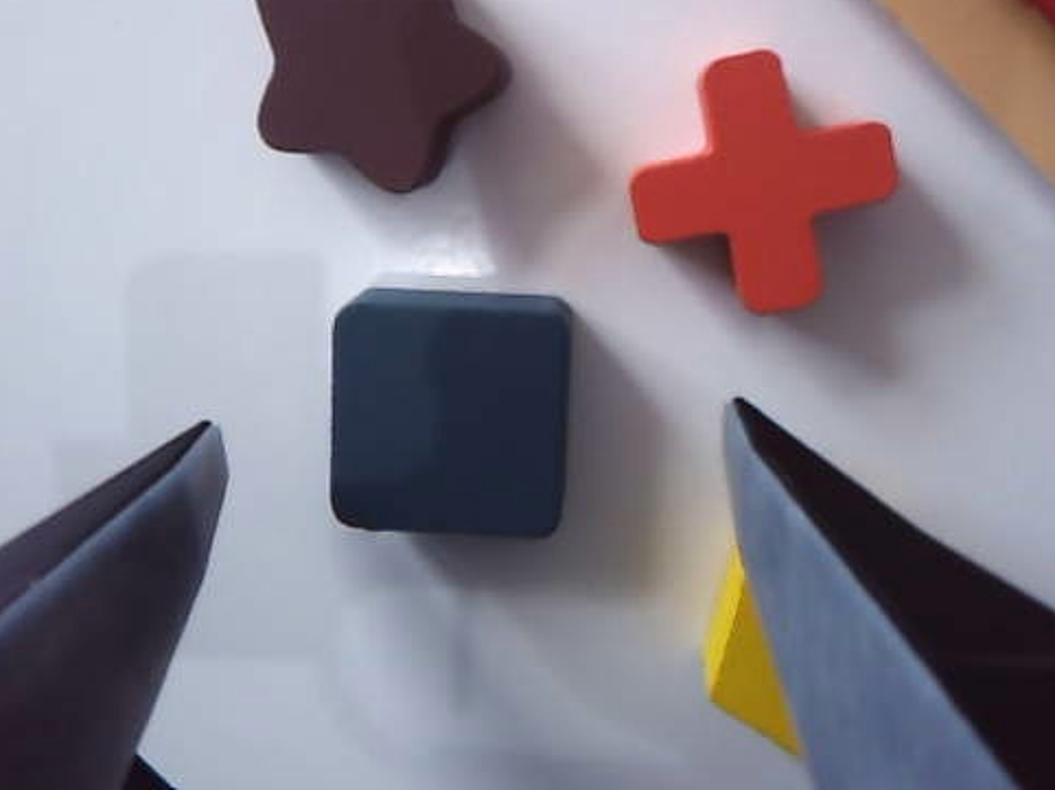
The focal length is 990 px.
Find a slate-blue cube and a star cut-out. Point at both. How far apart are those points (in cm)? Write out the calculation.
Slate-blue cube: at (451, 379), depth ≈ 14.4 cm
Star cut-out: at (377, 66), depth ≈ 13.8 cm
Difference in the image plane ≈ 4.5 cm
Depth difference = 14.4 - 13.8 = 0.6 cm
Distance = √(difference in the image plane² + depth difference²) = √(4.5² + 0.6²) = 4.5 cm
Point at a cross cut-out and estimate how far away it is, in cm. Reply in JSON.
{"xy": [767, 176], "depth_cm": 13.6}
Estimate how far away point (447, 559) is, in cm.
16.5
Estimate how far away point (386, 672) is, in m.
0.170
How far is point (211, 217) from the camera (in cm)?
15.8
